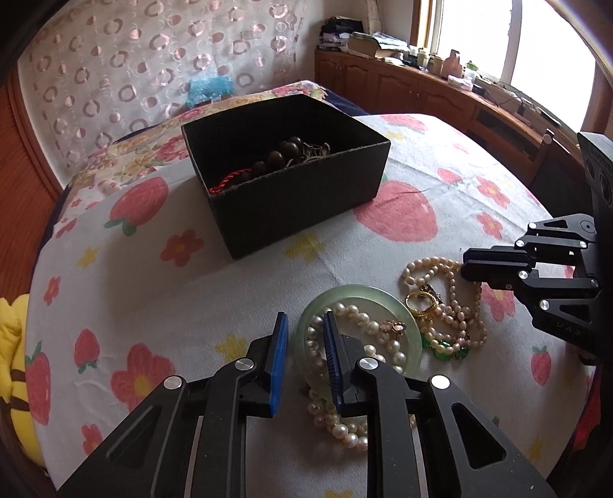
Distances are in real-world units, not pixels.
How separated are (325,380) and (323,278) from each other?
64 millimetres

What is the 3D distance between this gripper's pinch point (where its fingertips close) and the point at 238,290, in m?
0.046

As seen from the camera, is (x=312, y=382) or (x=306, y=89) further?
(x=306, y=89)

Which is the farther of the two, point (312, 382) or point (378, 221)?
point (378, 221)

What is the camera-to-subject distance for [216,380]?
0.066 m

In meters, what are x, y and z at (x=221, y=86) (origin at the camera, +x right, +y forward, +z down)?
(-0.665, 1.384, -1.363)

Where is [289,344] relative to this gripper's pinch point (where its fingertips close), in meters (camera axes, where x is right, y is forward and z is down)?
(-0.009, -0.007, 0.011)

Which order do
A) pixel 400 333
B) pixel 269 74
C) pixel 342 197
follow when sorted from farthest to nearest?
pixel 269 74
pixel 342 197
pixel 400 333

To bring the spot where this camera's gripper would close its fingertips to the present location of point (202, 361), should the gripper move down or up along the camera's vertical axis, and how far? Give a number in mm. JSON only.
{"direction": "down", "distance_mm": 23}

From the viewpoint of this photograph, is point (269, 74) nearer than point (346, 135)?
No

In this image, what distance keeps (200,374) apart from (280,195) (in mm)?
112

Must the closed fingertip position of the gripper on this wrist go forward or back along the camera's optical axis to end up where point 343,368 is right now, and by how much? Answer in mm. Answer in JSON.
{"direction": "back", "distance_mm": 53}

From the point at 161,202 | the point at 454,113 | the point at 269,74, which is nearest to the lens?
the point at 161,202

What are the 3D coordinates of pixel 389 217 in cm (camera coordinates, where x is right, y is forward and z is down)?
(6.7, 17.9, -3.5)

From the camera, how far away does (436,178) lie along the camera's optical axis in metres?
0.215

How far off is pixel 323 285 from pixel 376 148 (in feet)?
0.321

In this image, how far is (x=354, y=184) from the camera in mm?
160

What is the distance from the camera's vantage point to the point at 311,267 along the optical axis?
15.2 cm

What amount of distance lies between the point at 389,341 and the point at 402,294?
1.41 inches

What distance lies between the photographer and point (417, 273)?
5.91 inches

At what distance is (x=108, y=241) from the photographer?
6.50 inches

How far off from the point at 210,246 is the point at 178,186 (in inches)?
3.78

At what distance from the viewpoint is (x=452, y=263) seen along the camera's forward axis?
152 millimetres

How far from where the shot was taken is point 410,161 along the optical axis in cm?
23.0

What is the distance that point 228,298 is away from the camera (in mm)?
139

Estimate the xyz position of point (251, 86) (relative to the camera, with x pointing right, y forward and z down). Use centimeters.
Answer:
(-45.2, 153.1, -145.5)

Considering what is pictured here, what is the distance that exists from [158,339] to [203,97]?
192.7 cm
